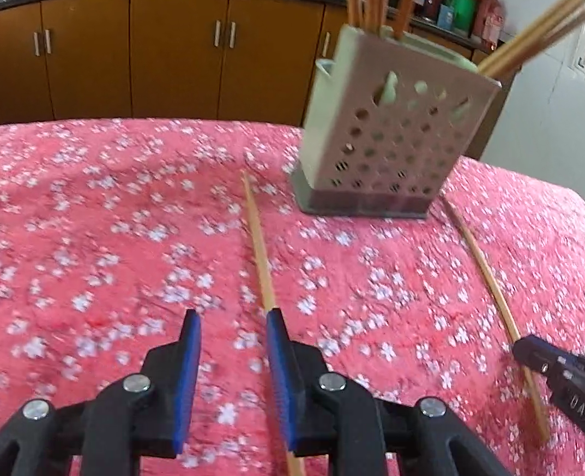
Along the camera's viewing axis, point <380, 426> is 6.4 cm out.
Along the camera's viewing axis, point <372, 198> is 27.1 cm out.
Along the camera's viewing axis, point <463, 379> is 18.5 cm out.
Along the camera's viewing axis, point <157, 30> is 105.3 cm out.
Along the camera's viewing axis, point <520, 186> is 45.3 cm out.
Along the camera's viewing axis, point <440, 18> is 146.8 cm out.
